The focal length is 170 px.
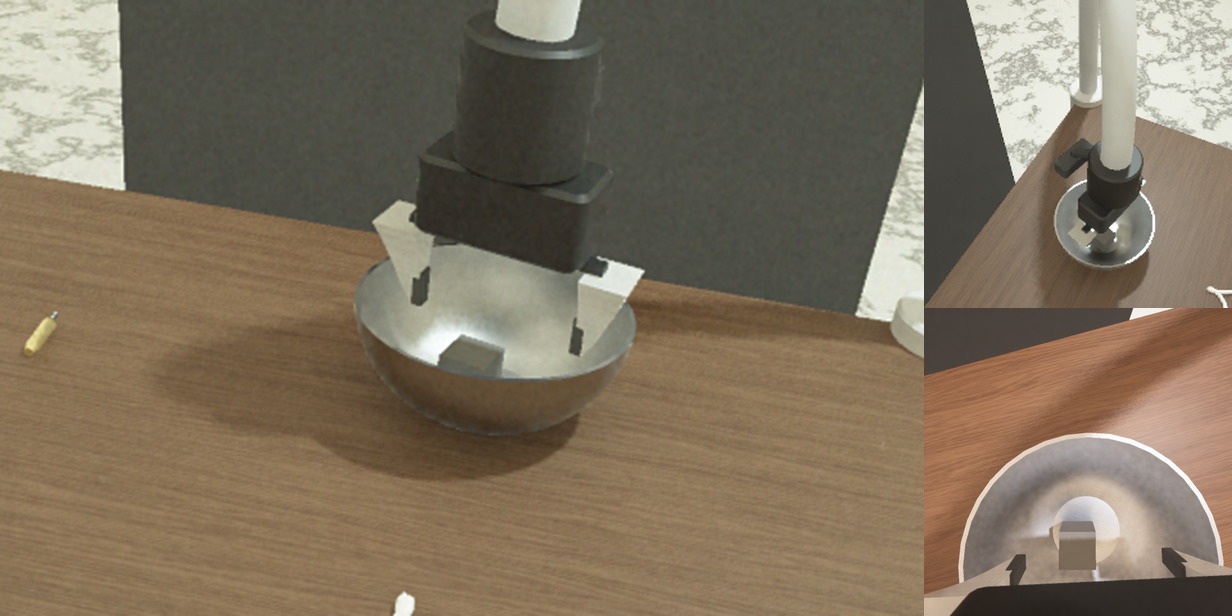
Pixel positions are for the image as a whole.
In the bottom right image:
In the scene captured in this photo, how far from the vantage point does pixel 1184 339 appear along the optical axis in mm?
188

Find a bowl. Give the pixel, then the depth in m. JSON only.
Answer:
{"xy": [1098, 491], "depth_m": 0.172}

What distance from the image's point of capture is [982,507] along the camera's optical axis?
116 millimetres

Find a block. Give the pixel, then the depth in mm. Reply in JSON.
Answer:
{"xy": [1077, 546], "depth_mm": 141}

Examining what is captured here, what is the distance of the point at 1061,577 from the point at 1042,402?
0.179 metres

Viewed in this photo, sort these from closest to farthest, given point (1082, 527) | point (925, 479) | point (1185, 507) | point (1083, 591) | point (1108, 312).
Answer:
point (1083, 591) < point (1185, 507) < point (1082, 527) < point (925, 479) < point (1108, 312)

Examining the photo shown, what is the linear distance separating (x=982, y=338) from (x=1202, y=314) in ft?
1.813

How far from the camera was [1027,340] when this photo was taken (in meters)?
0.541

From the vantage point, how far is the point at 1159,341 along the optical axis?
188 millimetres

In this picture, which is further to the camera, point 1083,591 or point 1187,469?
point 1187,469

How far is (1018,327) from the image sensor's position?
1.603ft

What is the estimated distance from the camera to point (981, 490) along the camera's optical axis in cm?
17.8

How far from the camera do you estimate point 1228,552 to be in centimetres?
17.4

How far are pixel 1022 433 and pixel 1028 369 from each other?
0.236 feet

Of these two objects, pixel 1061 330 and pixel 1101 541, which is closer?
pixel 1101 541

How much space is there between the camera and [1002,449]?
0.593ft

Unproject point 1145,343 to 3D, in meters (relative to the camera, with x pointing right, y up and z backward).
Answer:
(0.075, 0.132, -0.188)

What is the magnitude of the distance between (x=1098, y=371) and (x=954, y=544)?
239mm

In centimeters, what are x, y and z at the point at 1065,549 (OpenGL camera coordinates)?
(-1.0, -7.3, -14.0)
